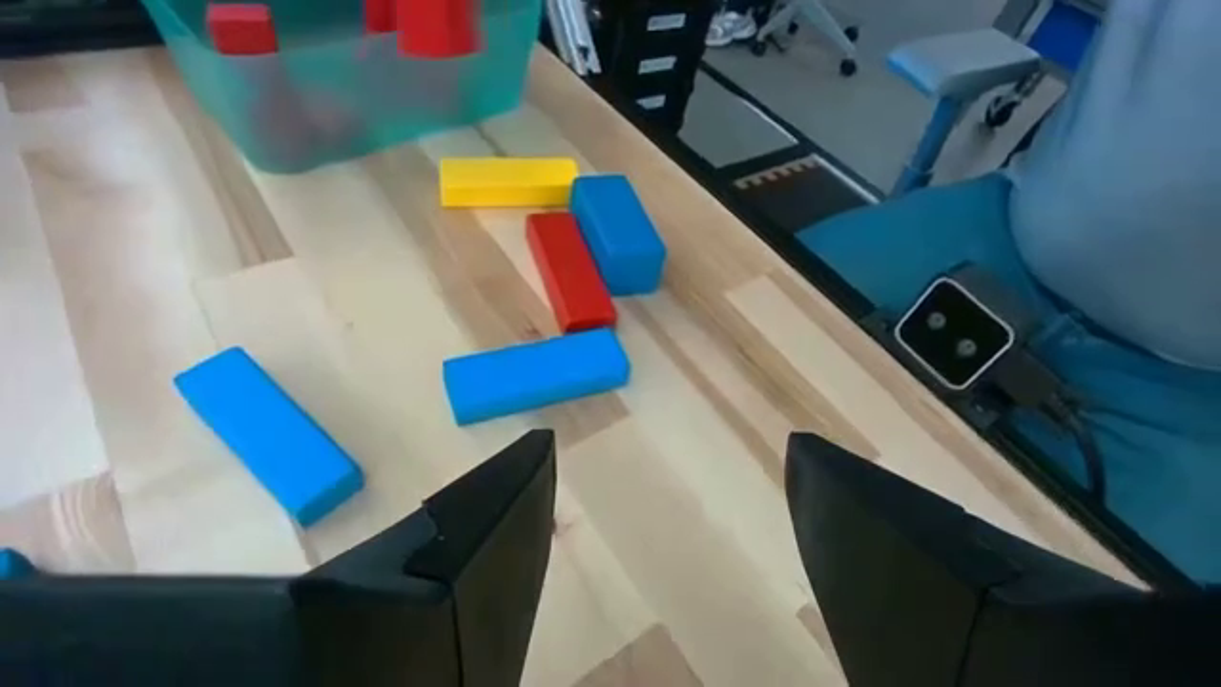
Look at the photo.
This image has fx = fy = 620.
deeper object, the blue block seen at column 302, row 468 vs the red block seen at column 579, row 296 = The red block.
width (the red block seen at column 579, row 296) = 2.6 cm.
